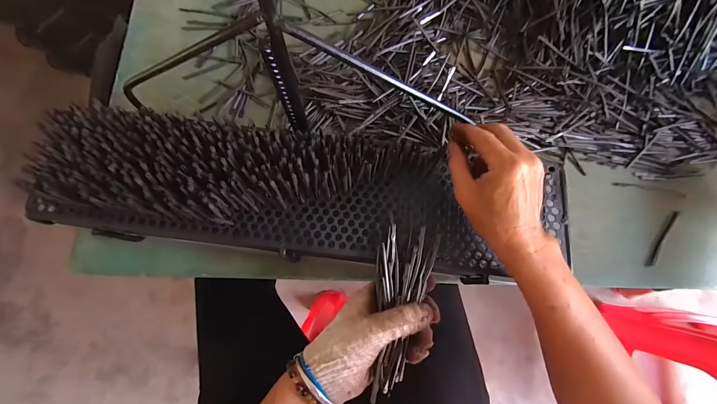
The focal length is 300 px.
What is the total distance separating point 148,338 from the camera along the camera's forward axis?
0.935 meters

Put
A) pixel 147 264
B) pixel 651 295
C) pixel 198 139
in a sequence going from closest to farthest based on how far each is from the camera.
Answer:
pixel 198 139 < pixel 147 264 < pixel 651 295

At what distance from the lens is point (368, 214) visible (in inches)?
13.32

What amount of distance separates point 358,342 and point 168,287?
97.9cm

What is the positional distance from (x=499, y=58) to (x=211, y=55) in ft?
1.533

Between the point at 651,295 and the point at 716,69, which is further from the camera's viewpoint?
the point at 651,295

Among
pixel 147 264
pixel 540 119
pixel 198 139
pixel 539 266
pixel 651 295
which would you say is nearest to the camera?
pixel 539 266

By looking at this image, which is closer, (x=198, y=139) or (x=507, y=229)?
(x=507, y=229)

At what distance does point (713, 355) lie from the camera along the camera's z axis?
615 millimetres

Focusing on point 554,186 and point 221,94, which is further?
point 221,94

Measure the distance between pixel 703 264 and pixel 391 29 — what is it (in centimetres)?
56.4

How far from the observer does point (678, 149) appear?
45.9 cm

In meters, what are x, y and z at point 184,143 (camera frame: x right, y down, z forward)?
(-0.185, -0.062, 0.322)

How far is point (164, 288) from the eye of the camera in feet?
3.260

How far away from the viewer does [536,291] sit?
10.23 inches

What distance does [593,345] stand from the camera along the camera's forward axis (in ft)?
0.806

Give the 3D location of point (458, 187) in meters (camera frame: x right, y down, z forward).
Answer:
(0.095, -0.014, 0.284)

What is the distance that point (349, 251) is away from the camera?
325mm

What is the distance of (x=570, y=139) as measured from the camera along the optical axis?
0.444 m

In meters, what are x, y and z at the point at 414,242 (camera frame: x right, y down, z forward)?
(0.059, 0.043, 0.320)

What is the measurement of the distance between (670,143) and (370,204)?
46.2 cm

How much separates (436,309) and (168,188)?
294mm

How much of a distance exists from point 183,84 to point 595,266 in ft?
2.164
